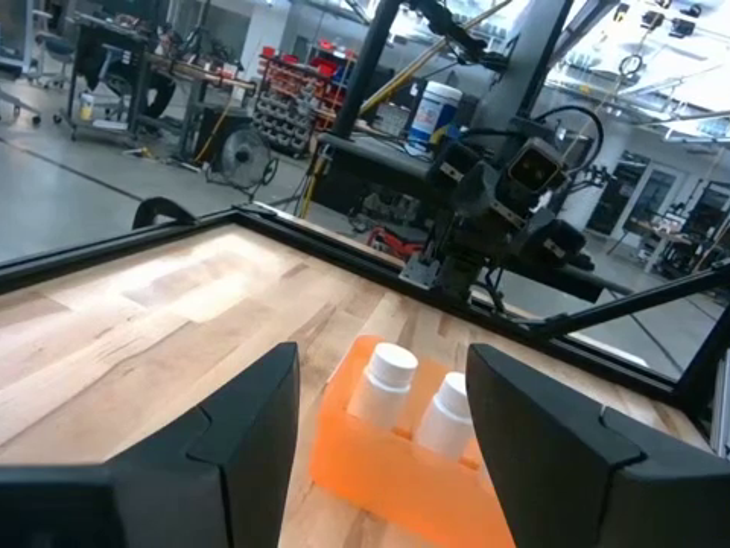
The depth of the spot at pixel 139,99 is 347.0 cm.
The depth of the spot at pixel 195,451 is 6.0 cm.
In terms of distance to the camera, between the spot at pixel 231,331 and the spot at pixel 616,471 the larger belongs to the spot at pixel 231,331.
